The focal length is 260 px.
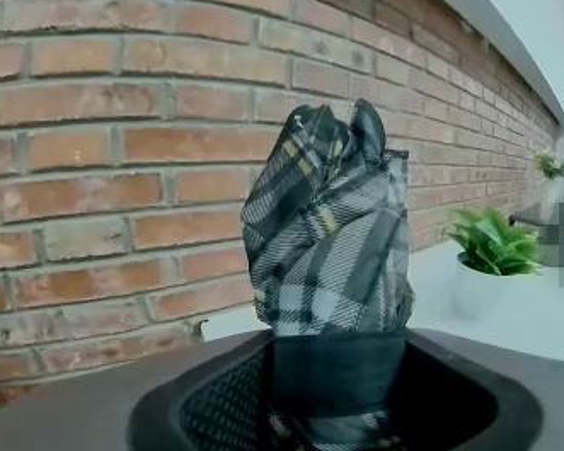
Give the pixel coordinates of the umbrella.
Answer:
(328, 227)

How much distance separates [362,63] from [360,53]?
0.067 ft

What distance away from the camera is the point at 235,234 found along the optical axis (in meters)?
0.416

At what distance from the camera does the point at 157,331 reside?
0.405m

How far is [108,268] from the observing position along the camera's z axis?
348mm

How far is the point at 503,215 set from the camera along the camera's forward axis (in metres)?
0.949

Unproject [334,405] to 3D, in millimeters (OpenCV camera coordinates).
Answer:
(17, 67, 84)

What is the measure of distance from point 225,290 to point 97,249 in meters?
0.204

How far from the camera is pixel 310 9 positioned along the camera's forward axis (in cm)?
35.4

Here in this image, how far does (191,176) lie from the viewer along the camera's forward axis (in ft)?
1.195

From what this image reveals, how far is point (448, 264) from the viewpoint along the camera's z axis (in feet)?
1.811

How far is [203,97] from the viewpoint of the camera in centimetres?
33.9

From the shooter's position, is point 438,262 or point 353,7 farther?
point 438,262

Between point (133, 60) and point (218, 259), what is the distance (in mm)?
311

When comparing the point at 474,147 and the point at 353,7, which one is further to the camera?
the point at 474,147

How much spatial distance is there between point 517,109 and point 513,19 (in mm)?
589

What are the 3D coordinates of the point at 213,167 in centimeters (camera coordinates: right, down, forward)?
(-10.1, -8.3, 37.3)

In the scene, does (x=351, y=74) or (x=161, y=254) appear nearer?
(x=161, y=254)
